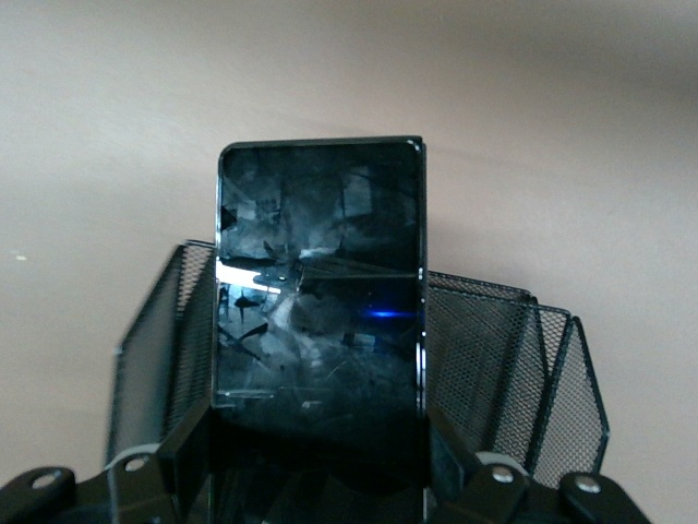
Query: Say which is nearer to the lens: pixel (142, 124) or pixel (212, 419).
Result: pixel (212, 419)
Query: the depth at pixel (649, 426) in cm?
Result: 34.2 cm
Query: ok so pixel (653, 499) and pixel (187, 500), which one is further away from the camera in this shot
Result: pixel (653, 499)
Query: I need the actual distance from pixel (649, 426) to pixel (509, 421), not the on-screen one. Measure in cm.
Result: 12.6 cm
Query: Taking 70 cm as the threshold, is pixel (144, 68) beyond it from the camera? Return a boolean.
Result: false
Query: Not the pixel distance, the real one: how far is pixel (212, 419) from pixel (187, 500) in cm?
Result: 2.7 cm
